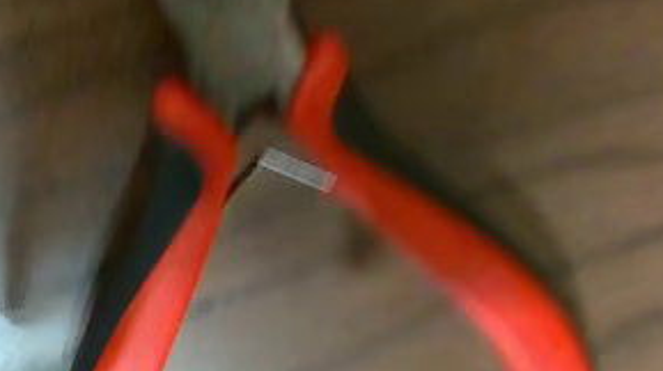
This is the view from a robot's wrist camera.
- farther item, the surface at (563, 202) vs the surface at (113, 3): the surface at (563, 202)
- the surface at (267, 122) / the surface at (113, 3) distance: 0.026 metres
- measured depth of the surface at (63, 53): 0.095 metres
